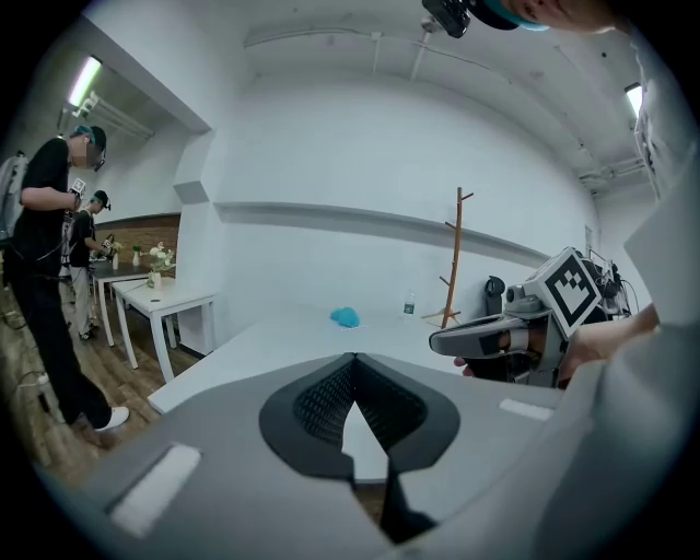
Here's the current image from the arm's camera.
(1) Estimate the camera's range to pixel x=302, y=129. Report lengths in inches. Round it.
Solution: 41
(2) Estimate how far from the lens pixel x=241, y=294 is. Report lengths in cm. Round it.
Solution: 128
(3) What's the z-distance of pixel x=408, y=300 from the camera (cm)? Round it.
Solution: 103
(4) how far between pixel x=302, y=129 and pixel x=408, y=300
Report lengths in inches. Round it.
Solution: 61
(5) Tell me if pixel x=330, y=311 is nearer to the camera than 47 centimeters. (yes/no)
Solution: No
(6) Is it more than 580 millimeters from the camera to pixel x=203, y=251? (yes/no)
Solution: Yes
